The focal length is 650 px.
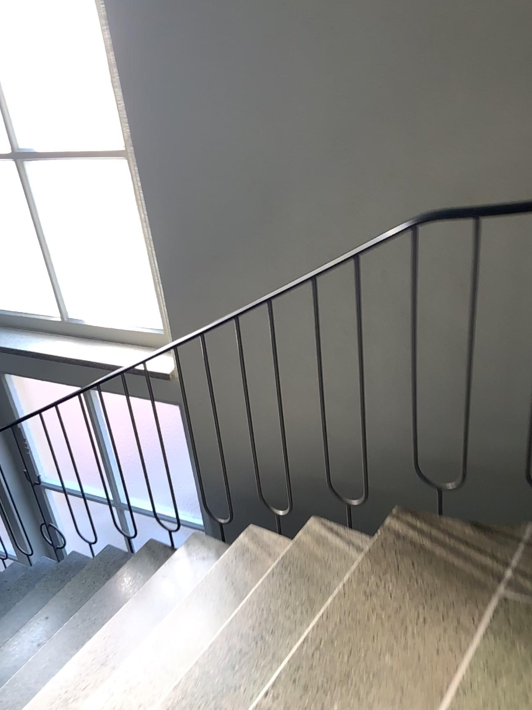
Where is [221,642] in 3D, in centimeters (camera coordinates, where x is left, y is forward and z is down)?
(12, 182, 81)

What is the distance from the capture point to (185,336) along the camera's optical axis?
2530 mm

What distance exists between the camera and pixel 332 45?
1.89m

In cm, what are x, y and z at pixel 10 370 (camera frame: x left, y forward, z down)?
(138, 350, 8)

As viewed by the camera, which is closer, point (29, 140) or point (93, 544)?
point (29, 140)

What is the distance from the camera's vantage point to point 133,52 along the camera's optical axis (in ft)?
7.16

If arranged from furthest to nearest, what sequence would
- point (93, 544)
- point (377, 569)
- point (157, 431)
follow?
1. point (93, 544)
2. point (157, 431)
3. point (377, 569)

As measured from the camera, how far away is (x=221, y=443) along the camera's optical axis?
2.81 metres

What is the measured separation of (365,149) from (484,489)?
1286mm

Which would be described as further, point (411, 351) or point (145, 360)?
point (145, 360)

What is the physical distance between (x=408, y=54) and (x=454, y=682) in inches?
63.3

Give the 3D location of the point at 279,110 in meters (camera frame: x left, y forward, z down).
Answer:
(-0.04, 2.05, -0.77)

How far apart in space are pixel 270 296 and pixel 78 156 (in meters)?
1.12

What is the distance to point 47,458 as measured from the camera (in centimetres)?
395

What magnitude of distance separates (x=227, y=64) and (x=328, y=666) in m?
1.75

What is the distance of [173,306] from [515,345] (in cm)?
131

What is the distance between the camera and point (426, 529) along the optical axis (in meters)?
1.87

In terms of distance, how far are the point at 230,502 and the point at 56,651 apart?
2.93 feet

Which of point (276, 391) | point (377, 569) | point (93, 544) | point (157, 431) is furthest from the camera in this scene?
point (93, 544)

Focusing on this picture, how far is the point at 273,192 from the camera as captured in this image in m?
2.20

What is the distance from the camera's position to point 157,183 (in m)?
2.39

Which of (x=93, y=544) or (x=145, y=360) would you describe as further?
(x=93, y=544)

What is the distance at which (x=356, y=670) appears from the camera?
1516mm
